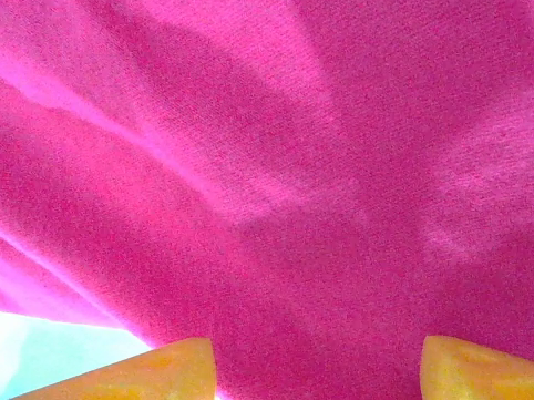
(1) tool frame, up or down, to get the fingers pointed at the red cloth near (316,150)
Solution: Up
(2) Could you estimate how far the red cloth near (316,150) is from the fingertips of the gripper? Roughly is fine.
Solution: About 0.04 meters
